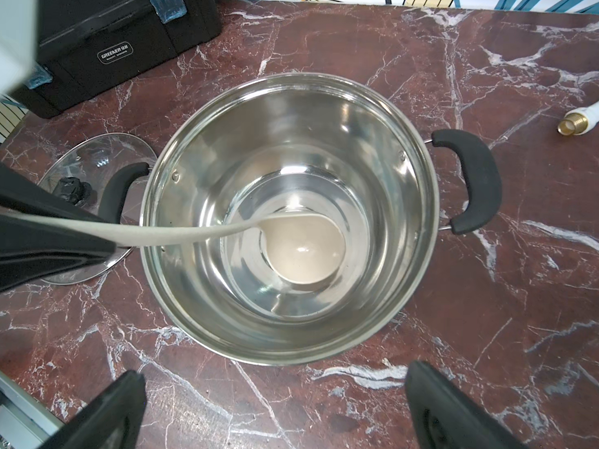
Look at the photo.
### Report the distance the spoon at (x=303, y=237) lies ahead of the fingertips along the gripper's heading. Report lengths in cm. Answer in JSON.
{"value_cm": 18.6}

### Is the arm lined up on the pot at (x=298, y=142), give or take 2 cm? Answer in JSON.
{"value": false}

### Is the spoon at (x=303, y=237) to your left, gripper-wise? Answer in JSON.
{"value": false}

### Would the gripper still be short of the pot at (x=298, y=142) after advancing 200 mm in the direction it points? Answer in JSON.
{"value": true}

